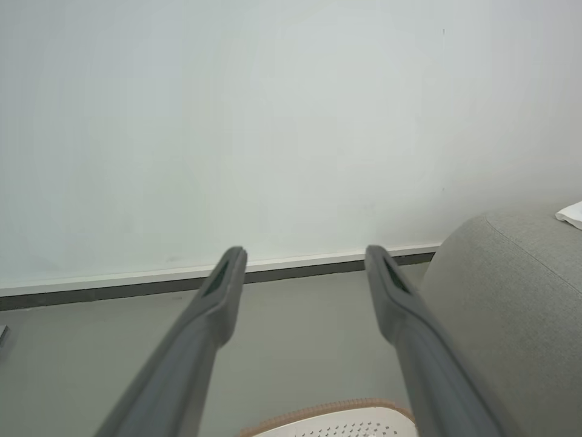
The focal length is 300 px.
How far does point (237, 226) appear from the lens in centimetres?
68.1

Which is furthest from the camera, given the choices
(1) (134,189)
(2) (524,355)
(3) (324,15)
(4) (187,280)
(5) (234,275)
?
(4) (187,280)

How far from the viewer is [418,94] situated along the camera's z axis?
24.38 inches

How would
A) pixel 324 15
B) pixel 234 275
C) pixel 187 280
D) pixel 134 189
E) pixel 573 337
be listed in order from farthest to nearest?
1. pixel 187 280
2. pixel 134 189
3. pixel 324 15
4. pixel 573 337
5. pixel 234 275

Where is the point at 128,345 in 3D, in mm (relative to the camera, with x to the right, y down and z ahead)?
(-337, 263, 599)

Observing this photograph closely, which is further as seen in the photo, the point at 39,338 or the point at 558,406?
the point at 39,338

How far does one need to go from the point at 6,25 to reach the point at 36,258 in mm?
423

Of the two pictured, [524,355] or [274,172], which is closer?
[524,355]

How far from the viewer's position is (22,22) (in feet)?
1.349

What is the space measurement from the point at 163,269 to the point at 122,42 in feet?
1.501

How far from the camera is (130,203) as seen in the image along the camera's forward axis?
59.0 cm

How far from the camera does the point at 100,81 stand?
0.474 metres

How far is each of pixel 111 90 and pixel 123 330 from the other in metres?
0.477

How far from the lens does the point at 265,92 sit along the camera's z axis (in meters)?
0.546

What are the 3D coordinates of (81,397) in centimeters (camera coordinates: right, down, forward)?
(-37.4, 31.9, 50.3)

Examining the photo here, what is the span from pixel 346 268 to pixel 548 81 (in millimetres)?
680

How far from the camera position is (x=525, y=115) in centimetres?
71.4

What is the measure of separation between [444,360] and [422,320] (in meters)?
0.012

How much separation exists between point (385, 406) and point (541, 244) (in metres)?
0.349

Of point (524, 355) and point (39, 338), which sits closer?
point (524, 355)

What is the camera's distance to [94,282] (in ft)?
2.129

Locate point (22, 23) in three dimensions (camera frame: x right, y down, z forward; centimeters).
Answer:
(-38.1, -27.6, 41.2)

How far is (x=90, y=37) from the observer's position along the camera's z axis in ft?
1.450
